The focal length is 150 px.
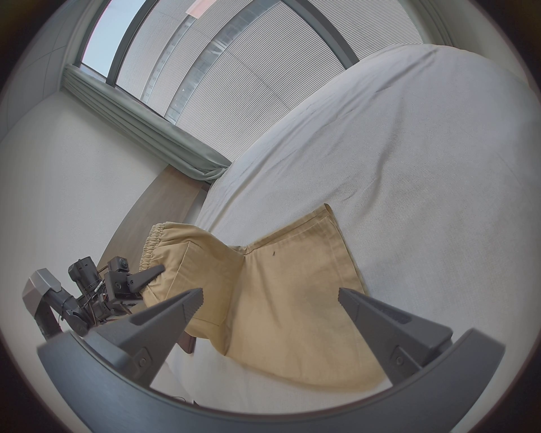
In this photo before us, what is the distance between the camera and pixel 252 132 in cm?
114.2

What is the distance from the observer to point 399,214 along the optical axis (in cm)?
15.5

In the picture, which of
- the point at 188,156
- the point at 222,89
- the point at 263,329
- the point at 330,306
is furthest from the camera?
the point at 188,156

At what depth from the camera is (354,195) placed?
223 millimetres

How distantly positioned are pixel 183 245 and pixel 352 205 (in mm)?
289

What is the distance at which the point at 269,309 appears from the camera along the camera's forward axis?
0.236m

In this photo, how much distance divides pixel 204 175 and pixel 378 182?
1.341 metres

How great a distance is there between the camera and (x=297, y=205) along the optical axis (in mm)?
321

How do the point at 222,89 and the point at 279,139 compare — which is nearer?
the point at 279,139

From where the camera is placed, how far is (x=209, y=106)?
3.170 feet

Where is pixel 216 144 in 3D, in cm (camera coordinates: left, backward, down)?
(49.2, -120.8, -66.5)

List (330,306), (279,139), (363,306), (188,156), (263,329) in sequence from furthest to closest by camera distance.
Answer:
(188,156)
(279,139)
(263,329)
(330,306)
(363,306)

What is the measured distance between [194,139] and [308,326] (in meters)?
1.425

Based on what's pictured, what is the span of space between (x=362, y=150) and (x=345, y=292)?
0.935 feet

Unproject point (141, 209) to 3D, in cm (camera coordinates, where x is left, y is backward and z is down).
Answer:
(93.8, -84.9, -5.3)

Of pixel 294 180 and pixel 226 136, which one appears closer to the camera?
pixel 294 180

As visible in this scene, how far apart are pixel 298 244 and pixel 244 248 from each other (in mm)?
170

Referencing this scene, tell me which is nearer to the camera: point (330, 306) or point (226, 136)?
point (330, 306)

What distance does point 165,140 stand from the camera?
0.998 m

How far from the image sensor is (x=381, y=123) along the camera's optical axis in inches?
9.44

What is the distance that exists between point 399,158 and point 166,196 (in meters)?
1.365

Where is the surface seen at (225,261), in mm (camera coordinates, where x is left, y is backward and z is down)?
(98, -306, 96)

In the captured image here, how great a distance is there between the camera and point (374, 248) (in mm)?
163
